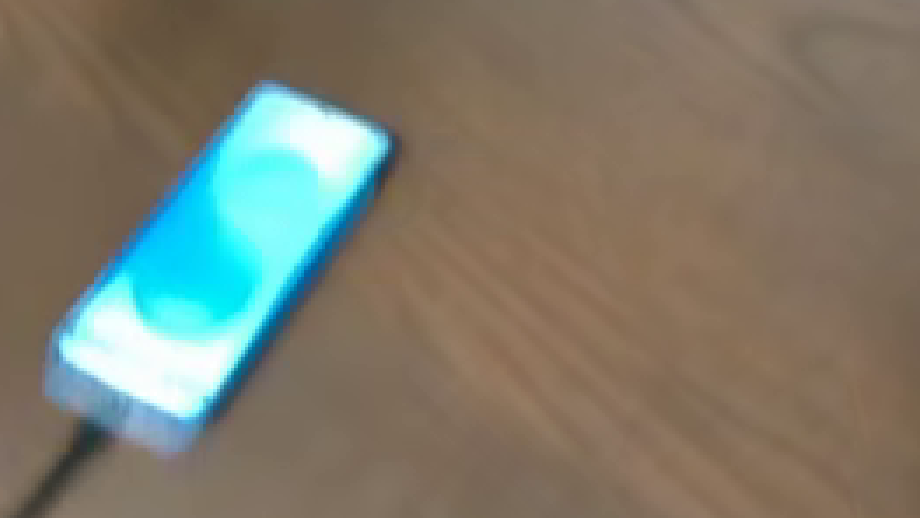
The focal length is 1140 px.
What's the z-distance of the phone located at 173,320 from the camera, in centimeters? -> Roughly 47.3 cm.
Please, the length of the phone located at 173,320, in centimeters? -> My estimate is 17.2 cm.
